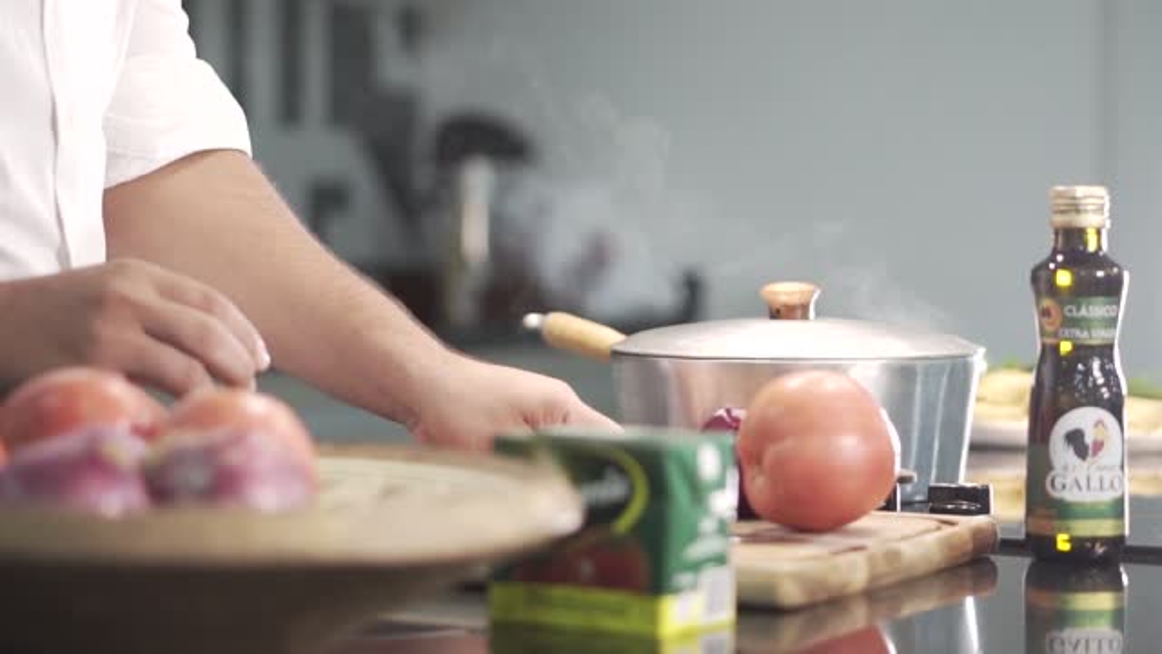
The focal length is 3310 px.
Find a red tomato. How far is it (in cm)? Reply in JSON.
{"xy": [816, 451], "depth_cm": 172.1}
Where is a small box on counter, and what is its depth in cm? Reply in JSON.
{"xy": [630, 535], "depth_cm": 146.0}
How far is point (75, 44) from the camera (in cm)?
201.9
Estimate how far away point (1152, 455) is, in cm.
243.9
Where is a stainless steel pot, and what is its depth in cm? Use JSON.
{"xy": [783, 347], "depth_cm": 193.9}
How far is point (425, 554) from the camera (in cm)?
128.2
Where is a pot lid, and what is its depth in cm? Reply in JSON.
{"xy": [796, 336], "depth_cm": 195.3}
